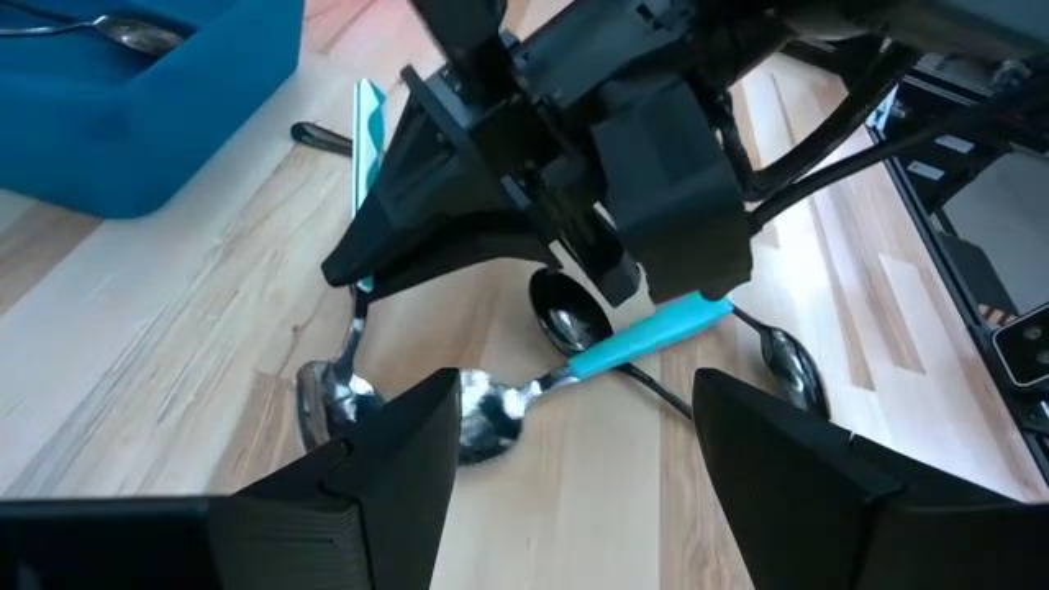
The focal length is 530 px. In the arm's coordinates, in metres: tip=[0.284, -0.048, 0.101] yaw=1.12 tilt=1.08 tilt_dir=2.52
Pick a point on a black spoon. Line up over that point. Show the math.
Black spoon: pixel (574, 320)
Going straight down, the gripper lands at: (470, 544)
Offset right in the image ~ 0.038 m
Offset up in the image ~ 0.097 m
Image right, in the arm's axes = (cos(yaw), sin(yaw)) = (cos(1.12), sin(1.12)) = (0.436, 0.900)
Image up, in the arm's axes = (-sin(yaw), cos(yaw)) = (-0.900, 0.436)
Move = offset right * image right + offset up * image up = 0.038 * (0.436, 0.900) + 0.097 * (-0.900, 0.436) = (-0.071, 0.076) m
Goal = tip + move = (0.284, -0.048) + (-0.071, 0.076) = (0.213, 0.028) m
Length of the move = sqrt((-0.071)**2 + 0.076**2) = 0.104 m
Lined up before the move (within 0.02 m)? 0.104 >= 0.02, so no
